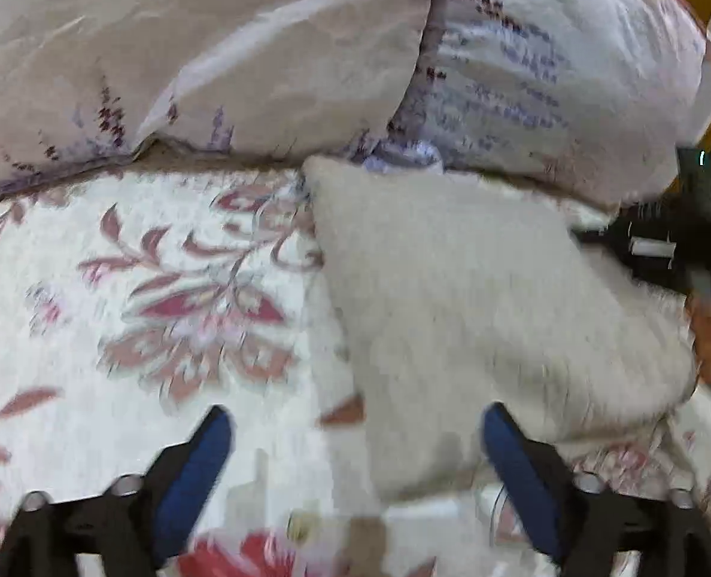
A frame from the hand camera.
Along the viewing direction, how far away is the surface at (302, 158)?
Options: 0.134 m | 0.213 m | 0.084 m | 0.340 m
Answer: 0.340 m
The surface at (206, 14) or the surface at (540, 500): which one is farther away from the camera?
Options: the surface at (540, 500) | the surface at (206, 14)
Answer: the surface at (206, 14)
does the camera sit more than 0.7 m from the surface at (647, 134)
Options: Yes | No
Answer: No
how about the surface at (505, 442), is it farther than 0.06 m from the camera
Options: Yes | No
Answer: Yes
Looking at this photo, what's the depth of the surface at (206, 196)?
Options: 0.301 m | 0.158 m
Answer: 0.301 m
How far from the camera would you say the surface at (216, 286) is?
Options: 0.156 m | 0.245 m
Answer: 0.245 m
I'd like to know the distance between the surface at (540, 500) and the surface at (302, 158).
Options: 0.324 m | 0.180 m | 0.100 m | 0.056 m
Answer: 0.324 m
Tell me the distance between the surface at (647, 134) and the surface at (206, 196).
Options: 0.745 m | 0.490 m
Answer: 0.490 m
